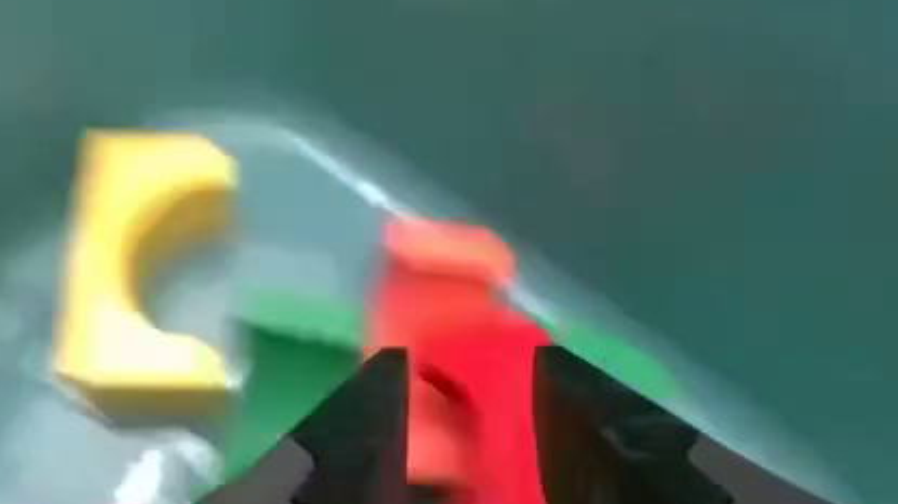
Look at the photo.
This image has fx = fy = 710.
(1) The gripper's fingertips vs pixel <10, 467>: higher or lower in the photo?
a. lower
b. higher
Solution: b
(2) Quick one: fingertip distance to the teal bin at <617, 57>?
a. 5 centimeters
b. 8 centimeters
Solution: b
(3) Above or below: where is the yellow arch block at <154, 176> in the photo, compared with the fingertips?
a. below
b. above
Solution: b
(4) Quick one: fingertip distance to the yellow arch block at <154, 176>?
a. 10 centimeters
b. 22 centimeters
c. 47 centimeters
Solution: a
